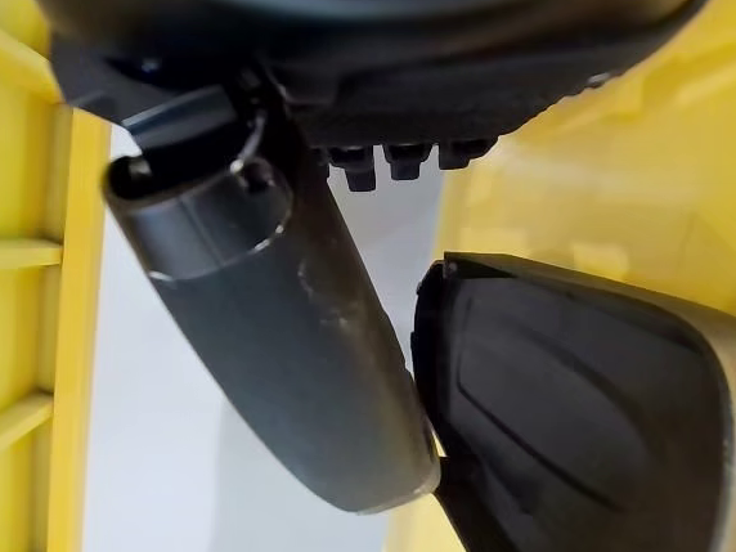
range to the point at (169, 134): 56 mm.
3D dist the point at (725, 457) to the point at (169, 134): 148 mm.
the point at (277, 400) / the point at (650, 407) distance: 129 mm.
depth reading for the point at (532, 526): 172 mm.
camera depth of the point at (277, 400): 68 mm.
